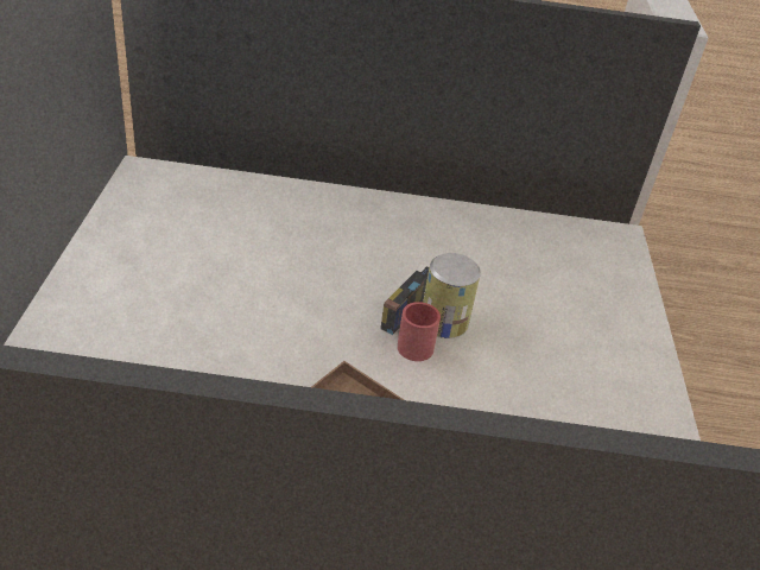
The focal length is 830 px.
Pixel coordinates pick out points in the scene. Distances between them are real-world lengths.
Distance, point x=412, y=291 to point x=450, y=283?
3 inches

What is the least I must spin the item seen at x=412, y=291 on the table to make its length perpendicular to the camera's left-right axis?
27 deg

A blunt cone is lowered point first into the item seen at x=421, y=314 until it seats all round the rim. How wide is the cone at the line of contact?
2 inches

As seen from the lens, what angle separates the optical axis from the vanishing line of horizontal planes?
39 deg

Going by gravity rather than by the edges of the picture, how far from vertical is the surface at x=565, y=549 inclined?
0 deg

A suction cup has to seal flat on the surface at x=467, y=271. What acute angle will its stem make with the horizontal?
90 deg

